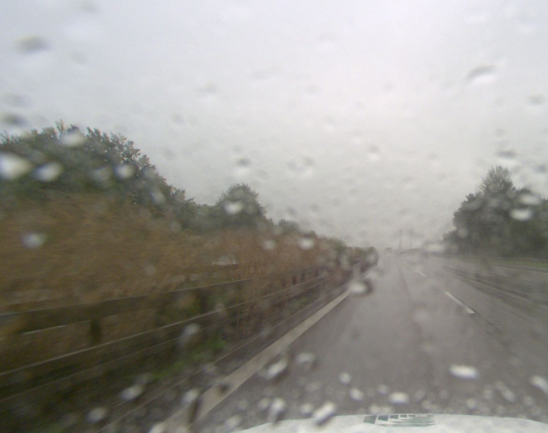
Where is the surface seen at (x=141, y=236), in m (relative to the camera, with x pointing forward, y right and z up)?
(6.27, -1.59, -0.29)

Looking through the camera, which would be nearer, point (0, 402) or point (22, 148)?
point (0, 402)

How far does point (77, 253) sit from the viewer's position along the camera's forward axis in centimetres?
518

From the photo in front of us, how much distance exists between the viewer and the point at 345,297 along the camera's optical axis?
48.7 ft

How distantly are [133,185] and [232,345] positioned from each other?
239 ft

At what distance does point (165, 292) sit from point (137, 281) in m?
0.38

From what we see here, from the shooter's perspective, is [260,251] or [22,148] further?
[22,148]

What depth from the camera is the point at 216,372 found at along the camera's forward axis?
589 centimetres

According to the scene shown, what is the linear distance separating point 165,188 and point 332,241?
58475 millimetres

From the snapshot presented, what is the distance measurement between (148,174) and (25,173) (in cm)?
3487

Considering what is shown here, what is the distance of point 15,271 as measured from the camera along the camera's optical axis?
443cm

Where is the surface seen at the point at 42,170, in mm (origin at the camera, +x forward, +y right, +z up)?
(47547, -20015, 3852)

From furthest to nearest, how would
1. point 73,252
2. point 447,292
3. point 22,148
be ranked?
point 22,148 > point 447,292 > point 73,252

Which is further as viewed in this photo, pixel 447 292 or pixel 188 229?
pixel 447 292

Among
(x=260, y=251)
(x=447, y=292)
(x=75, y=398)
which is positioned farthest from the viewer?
(x=447, y=292)

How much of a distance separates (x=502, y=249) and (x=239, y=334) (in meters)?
63.4

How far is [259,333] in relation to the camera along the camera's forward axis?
25.9 feet

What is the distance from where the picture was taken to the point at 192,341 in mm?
7198

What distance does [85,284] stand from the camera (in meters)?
6.06

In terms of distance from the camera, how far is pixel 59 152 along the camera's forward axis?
157 feet

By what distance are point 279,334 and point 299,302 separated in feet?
11.1

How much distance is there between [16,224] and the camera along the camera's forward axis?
4.94m

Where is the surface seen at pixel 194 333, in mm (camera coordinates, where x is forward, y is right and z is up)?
(6614, -1051, -1667)
